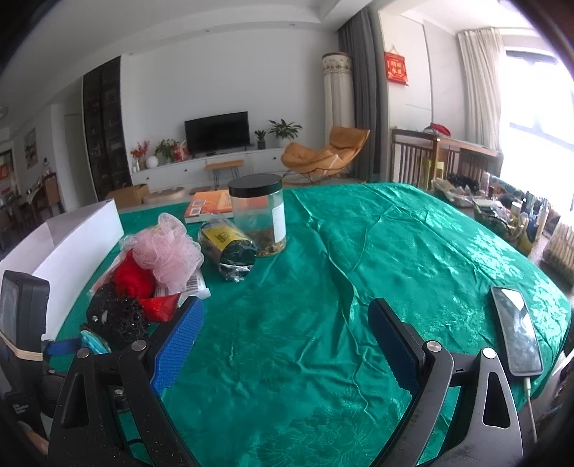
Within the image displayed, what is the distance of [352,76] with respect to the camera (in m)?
2.136

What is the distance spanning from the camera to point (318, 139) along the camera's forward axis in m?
2.786

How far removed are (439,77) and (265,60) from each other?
2.307m

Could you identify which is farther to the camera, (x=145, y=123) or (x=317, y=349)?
(x=145, y=123)

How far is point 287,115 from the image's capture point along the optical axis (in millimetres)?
2604

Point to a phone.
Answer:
(517, 331)

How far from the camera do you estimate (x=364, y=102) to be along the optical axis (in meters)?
2.141

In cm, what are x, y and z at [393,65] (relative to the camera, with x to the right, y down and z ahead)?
(118.8, -186.4, 164.8)

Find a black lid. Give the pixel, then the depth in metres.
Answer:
(255, 186), 0.301 metres

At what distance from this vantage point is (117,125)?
7.024 ft

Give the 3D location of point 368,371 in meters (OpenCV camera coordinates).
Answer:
(0.078, 0.124, 0.167)

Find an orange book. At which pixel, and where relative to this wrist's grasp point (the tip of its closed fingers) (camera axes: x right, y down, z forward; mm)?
(212, 205), offset (-176, -114, 388)

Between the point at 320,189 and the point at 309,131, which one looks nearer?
the point at 320,189

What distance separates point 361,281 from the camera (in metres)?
0.283

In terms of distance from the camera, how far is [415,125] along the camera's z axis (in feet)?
6.721

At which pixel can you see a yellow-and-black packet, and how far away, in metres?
(230,248), 0.281 metres

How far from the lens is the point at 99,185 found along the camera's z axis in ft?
8.035

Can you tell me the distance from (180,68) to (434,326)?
3.380 metres

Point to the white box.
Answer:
(79, 237)

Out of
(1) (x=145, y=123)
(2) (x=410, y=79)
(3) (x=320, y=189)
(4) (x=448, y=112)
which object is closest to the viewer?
(3) (x=320, y=189)

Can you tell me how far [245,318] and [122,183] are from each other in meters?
3.367

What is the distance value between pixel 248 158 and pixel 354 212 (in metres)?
2.454
